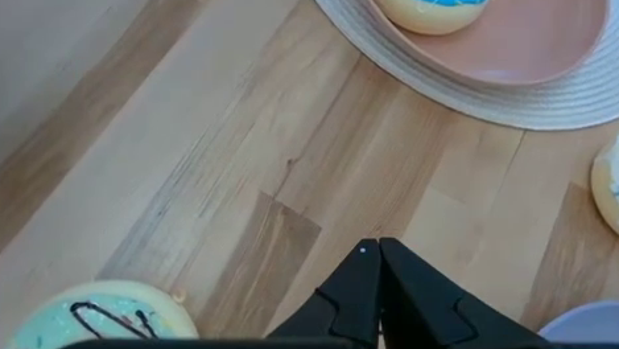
If I'm looking through this camera, how far away is point [180, 61]?
(a) 56 cm
(b) 26 cm

b

At what distance from the camera does point [442, 266] appear?
(a) 51 cm
(b) 25 cm
(c) 104 cm
(d) 215 cm

b

Is it more than 50 cm from the camera to point [298, 91]?
(a) No
(b) Yes

a

Not the pixel distance, the real one: how far is point [198, 138] from point [587, 196]?
(a) 13 cm
(b) 25 cm
(c) 6 cm

b

Depth estimate for point [587, 196], please.
(a) 14 cm
(b) 27 cm

b

